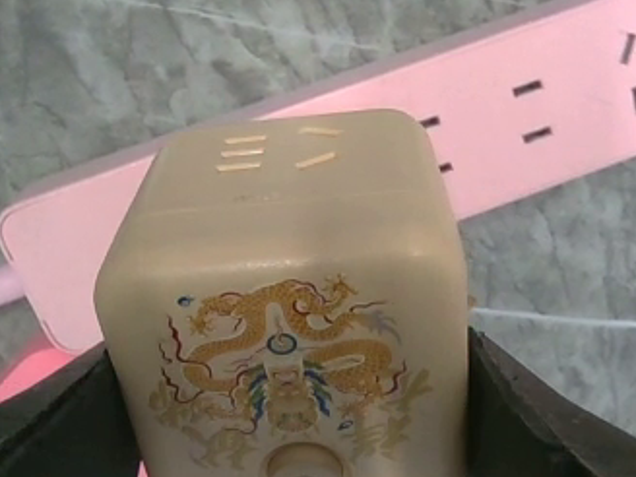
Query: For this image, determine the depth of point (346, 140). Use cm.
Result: 14.1 centimeters
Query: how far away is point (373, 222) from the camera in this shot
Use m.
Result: 0.113 meters
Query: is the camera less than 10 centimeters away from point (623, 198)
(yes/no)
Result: no
